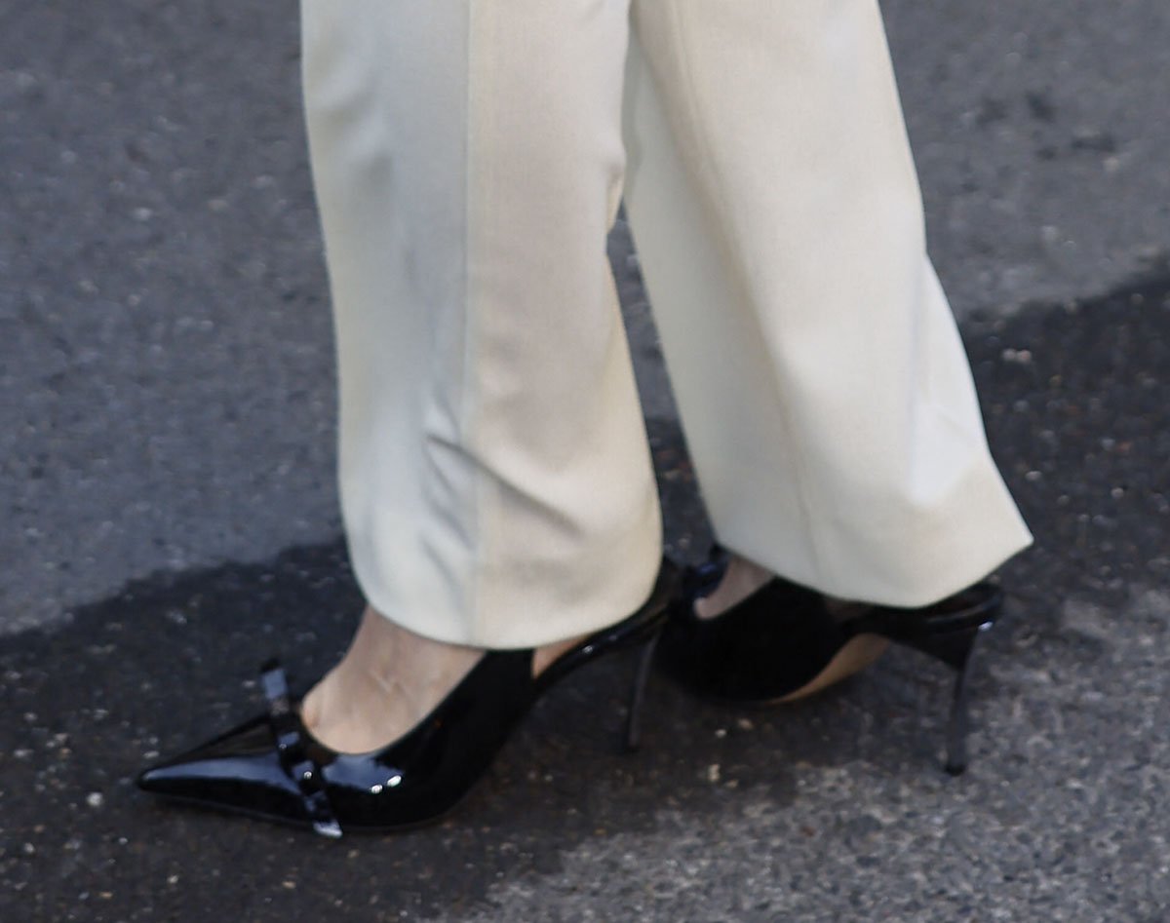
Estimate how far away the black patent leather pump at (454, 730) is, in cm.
373.6
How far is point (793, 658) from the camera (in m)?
3.783
